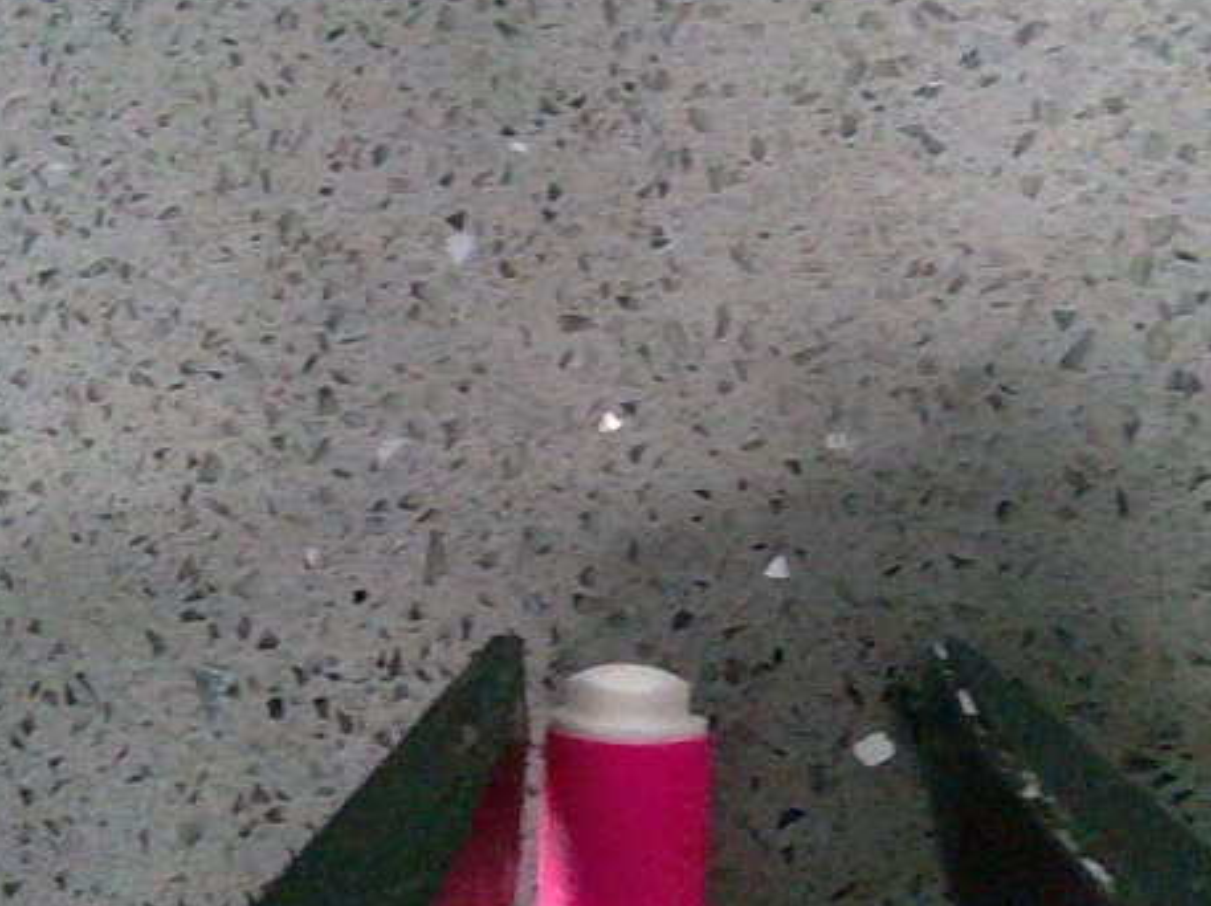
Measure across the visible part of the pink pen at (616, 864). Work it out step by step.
Real size ≈ 1.6 cm
Opposite edges: (540, 861), (707, 869)
Size in the image = √((707 − 540)² + (869 − 861)²) = 167 px
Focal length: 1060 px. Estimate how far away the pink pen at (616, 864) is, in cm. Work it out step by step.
Distance = focal length × real size ÷ size in the image = 1060 × 1.6 ÷ 167 = 10.2 cm
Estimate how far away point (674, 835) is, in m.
0.095
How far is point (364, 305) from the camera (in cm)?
11.7
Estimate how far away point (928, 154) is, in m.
0.108
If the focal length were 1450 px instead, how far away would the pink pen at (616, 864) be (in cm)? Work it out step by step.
Distance = focal length × real size ÷ size in the image = 1450 × 1.6 ÷ 167 = 13.9 cm
